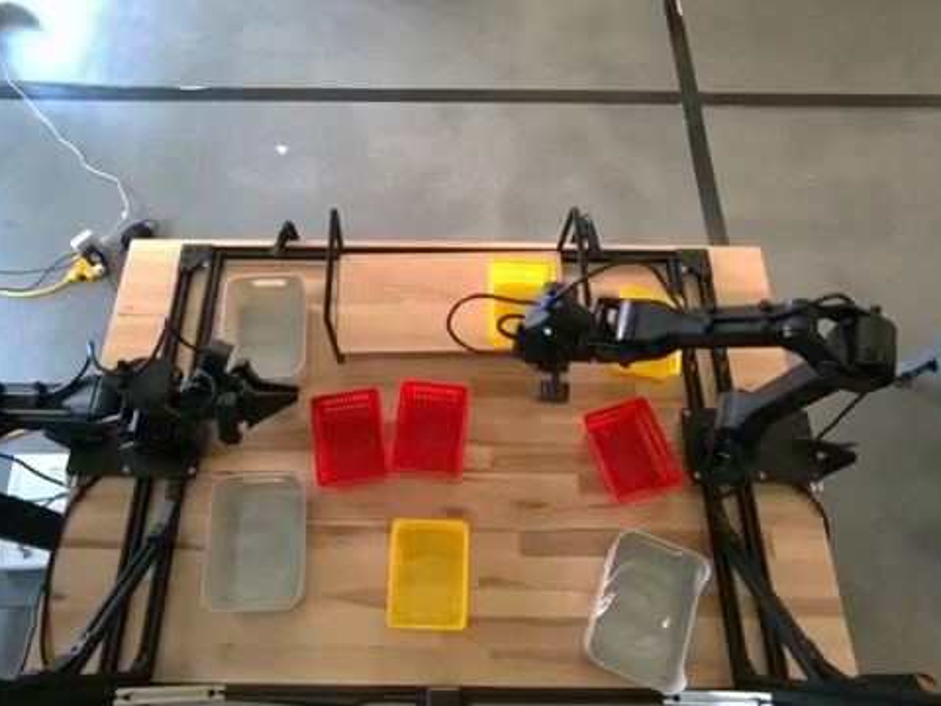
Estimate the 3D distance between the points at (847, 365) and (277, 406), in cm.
69.8
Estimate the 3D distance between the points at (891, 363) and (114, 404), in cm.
93.6
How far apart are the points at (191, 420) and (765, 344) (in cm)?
73.9
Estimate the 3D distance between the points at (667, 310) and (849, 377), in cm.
20.4
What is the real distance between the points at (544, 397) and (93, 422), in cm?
63.5
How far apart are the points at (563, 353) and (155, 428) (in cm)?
60.1
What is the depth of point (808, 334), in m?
0.669
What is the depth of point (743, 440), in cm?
90.6
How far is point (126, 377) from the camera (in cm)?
78.6
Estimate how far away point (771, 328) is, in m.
0.688
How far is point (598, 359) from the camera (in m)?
0.843
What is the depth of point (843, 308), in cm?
69.8
